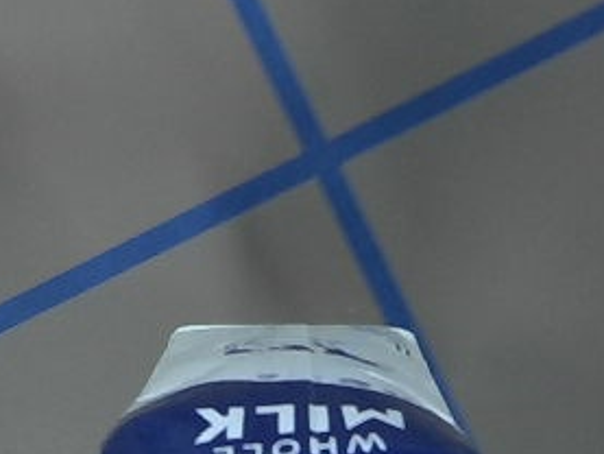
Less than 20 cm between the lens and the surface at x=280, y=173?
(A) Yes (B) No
B
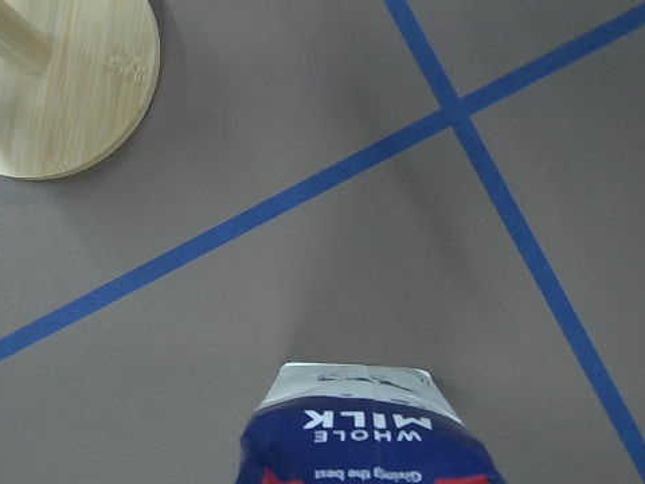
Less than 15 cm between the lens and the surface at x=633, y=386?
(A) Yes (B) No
B
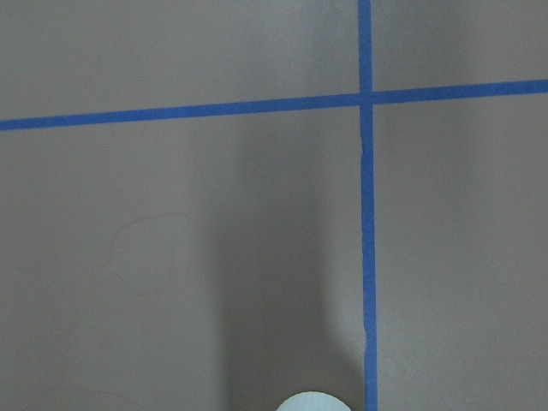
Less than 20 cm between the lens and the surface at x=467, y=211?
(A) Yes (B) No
B
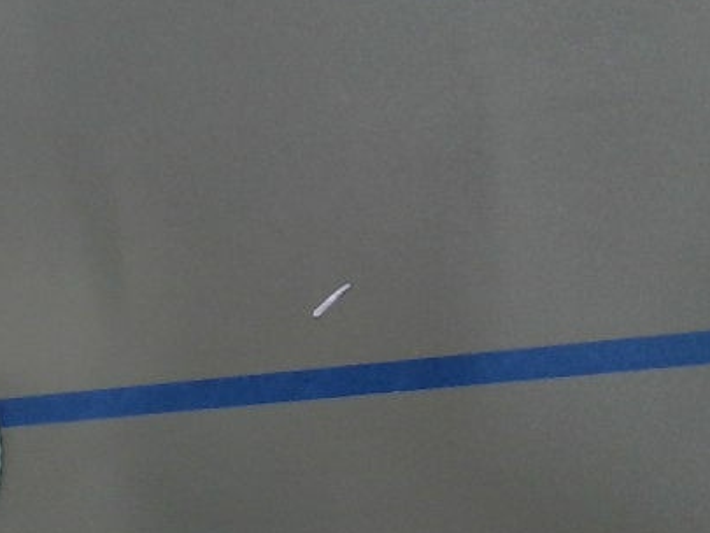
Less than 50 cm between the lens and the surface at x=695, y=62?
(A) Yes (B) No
A
